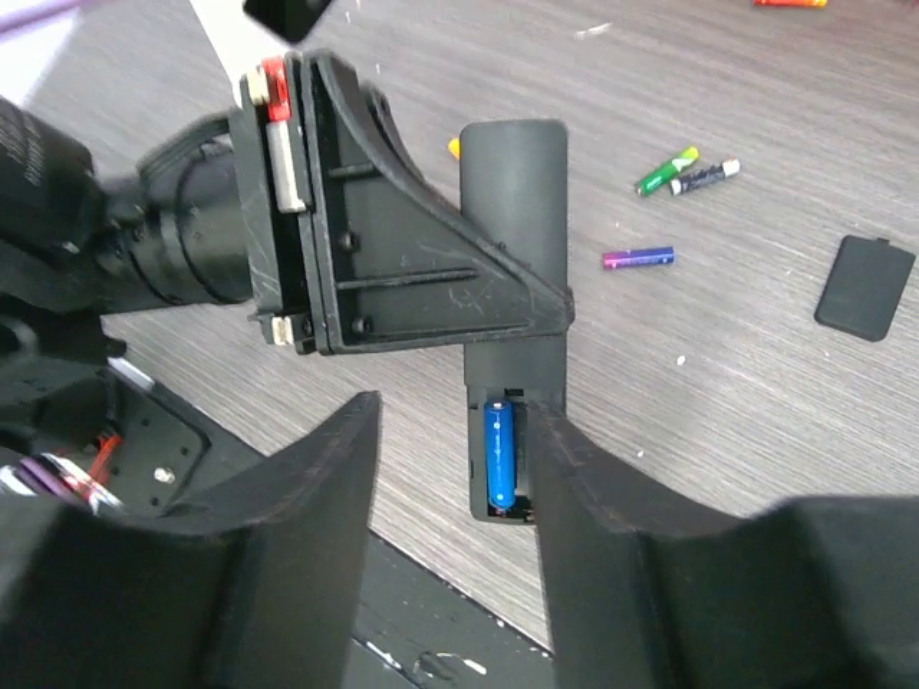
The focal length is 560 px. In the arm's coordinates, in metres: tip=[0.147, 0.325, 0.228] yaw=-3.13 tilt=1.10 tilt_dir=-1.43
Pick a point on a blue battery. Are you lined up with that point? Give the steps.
Blue battery: at (498, 409)
Spot straight below the gripper: (490, 426)
Gap right in the image ≈ 0.003 m
Gap up in the image ≈ 0.006 m
Image right, in the arm's axes = (cos(yaw), sin(yaw)) = (cos(-3.13), sin(-3.13)) = (-1.000, -0.012)
Image up, in the arm's axes = (-sin(yaw), cos(yaw)) = (0.012, -1.000)
Move = gap right * image right + gap up * image up = 0.003 * (-1.000, -0.012) + 0.006 * (0.012, -1.000) = (-0.003, -0.006) m
Target = tip + move = (0.147, 0.325) + (-0.003, -0.006) = (0.144, 0.319) m
Length of the move = sqrt((-0.003)^2 + (-0.006)^2) = 0.007 m
Lined up (within 0.02 m)? 0.007 < 0.02, so yes
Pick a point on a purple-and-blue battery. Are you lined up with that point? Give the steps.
Purple-and-blue battery: at (639, 257)
Spot straight below the gripper: (490, 426)
Gap right in the image ≈ 0.066 m
Gap up in the image ≈ 0.113 m
Image right, in the arm's axes = (cos(yaw), sin(yaw)) = (cos(-3.13), sin(-3.13)) = (-1.000, -0.012)
Image up, in the arm's axes = (-sin(yaw), cos(yaw)) = (0.012, -1.000)
Move = gap right * image right + gap up * image up = 0.066 * (-1.000, -0.012) + 0.113 * (0.012, -1.000) = (-0.065, -0.114) m
Target = tip + move = (0.147, 0.325) + (-0.065, -0.114) = (0.082, 0.211) m
Length of the move = sqrt((-0.065)^2 + (-0.114)^2) = 0.131 m
Lined up (within 0.02 m)? 0.131 >= 0.02, so no
